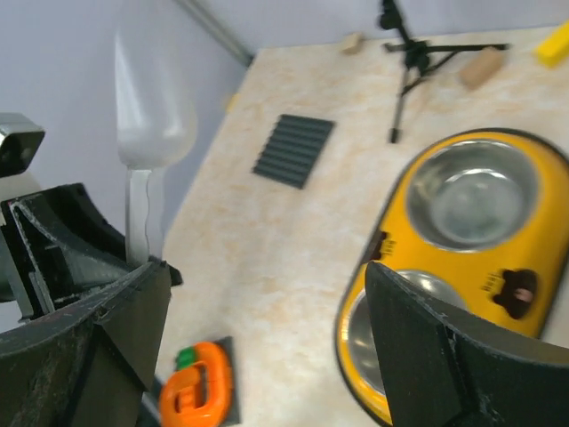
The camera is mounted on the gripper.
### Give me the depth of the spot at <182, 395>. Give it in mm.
roughly 591mm

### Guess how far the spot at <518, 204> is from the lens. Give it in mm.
roughly 426mm

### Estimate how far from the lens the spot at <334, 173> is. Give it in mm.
roughly 616mm

